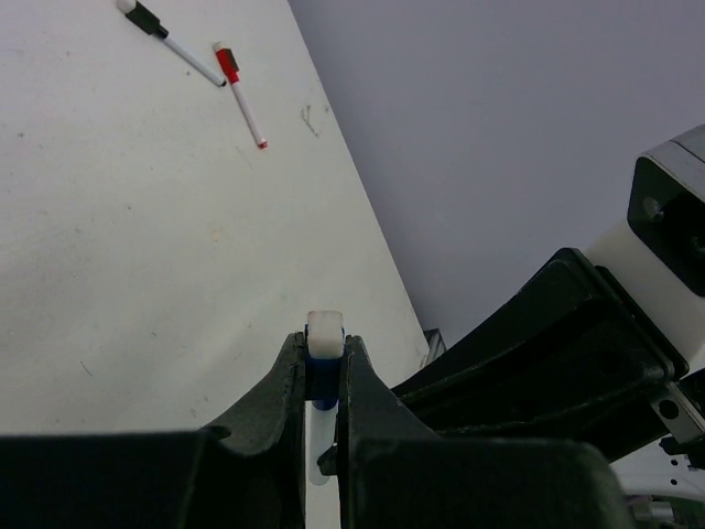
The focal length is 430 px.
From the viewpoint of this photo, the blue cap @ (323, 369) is thirteen centimetres away.
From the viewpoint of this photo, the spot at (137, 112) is thirty-three centimetres away.
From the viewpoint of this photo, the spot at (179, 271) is thirty-three centimetres away.
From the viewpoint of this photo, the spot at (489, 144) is sixty-five centimetres away.
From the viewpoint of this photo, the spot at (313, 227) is fifty-three centimetres away.
